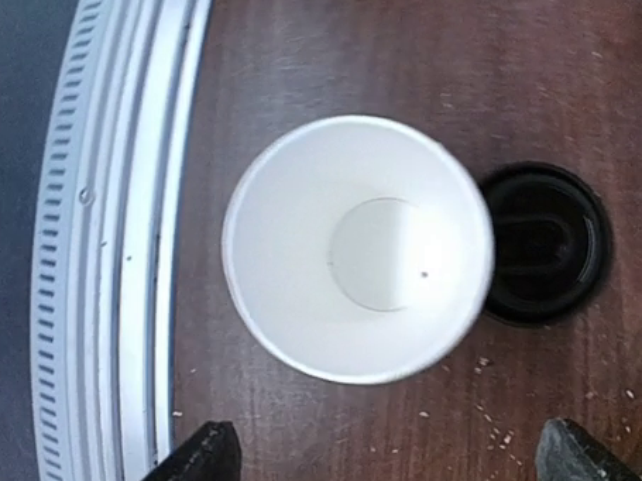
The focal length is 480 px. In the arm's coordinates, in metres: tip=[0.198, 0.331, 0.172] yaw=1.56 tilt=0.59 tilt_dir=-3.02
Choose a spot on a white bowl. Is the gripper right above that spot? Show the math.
White bowl: at (356, 246)
Where the gripper would land: (414, 347)
Gap right in the picture ≈ -0.032 m
Gap up in the picture ≈ 0.056 m
Picture right, in the arm's axes = (cos(yaw), sin(yaw)) = (cos(1.56), sin(1.56)) = (0.011, 1.000)
Picture up, in the arm's axes = (-sin(yaw), cos(yaw)) = (-1.000, 0.011)
Move = gap right * picture right + gap up * picture up = -0.032 * (0.011, 1.000) + 0.056 * (-1.000, 0.011) = (-0.056, -0.031) m
New position = tip + move = (0.198, 0.331) + (-0.056, -0.031) = (0.142, 0.300) m
Length of the move = sqrt((-0.056)^2 + (-0.031)^2) = 0.064 m
Lined up (within 0.02 m)? 0.064 >= 0.02, so no
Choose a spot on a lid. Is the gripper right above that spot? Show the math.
Lid: at (550, 222)
Where the gripper would land: (414, 347)
Gap right in the picture ≈ 0.071 m
Gap up in the picture ≈ 0.063 m
Picture right, in the arm's axes = (cos(yaw), sin(yaw)) = (cos(1.56), sin(1.56)) = (0.011, 1.000)
Picture up, in the arm's axes = (-sin(yaw), cos(yaw)) = (-1.000, 0.011)
Move = gap right * picture right + gap up * picture up = 0.071 * (0.011, 1.000) + 0.063 * (-1.000, 0.011) = (-0.062, 0.072) m
New position = tip + move = (0.198, 0.331) + (-0.062, 0.072) = (0.136, 0.403) m
Length of the move = sqrt((-0.062)^2 + 0.072^2) = 0.095 m
Lined up (within 0.02 m)? 0.095 >= 0.02, so no
